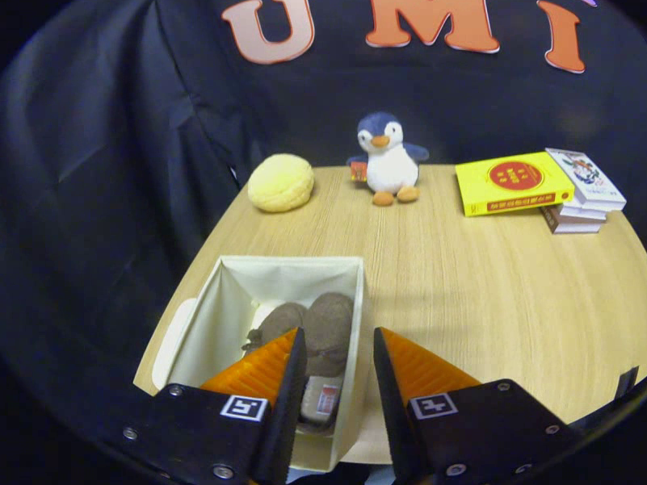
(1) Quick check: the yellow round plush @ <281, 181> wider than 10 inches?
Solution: No
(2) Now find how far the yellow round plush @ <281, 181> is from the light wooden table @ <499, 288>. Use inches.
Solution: 19.8 inches
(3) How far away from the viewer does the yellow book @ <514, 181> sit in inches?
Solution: 19.1 inches
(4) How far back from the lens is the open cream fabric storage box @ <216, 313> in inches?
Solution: 11.6 inches
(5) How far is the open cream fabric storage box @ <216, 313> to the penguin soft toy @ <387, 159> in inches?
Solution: 18.5 inches
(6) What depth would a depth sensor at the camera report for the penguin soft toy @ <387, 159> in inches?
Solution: 21.8 inches
